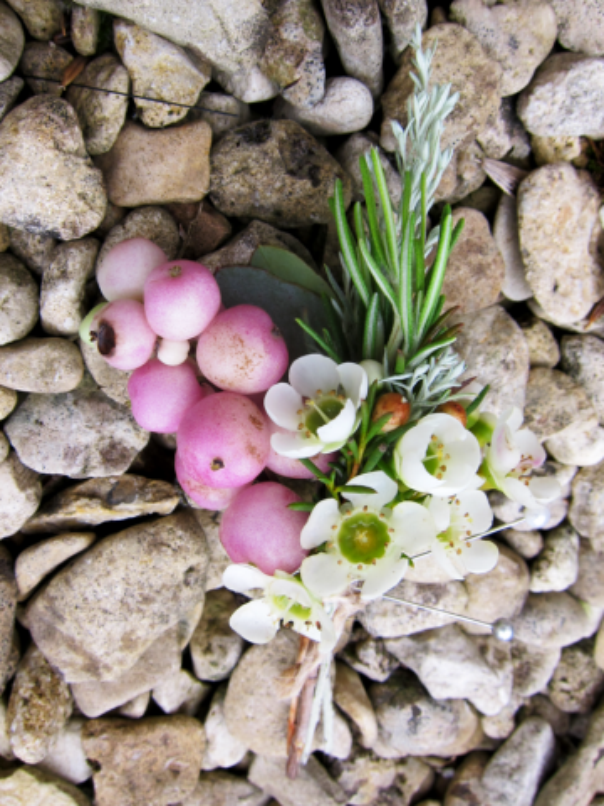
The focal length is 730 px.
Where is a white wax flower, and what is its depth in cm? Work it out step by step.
Pixel: (363, 539)
Endpoints: (302, 578), (418, 504)
Size in the image = √((418 - 302)² + (578 - 504)²) = 138 px
True size ≈ 1.8 cm
Distance = focal length · true size / size in the image = 730 · 1.8 / 138 = 9.5 cm
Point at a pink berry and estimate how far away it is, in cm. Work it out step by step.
Pixel: (264, 528)
Endpoints: (249, 487), (289, 573)
Size in the image = √((289 - 249)² + (573 - 487)²) = 95 px
True size ≈ 1.3 cm
Distance = focal length · true size / size in the image = 730 · 1.3 / 95 = 10.0 cm
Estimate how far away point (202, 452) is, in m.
0.100
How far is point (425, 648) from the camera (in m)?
0.150
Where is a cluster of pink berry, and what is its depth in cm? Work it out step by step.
Pixel: (205, 393)
Endpoints: (128, 242), (292, 568)
Size in the image = √((292 - 128)² + (568 - 242)²) = 365 px
True size ≈ 5.2 cm
Distance = focal length · true size / size in the image = 730 · 5.2 / 365 = 10.4 cm
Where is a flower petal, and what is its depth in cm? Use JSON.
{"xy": [376, 486], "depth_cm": 9.7}
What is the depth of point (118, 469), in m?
0.125
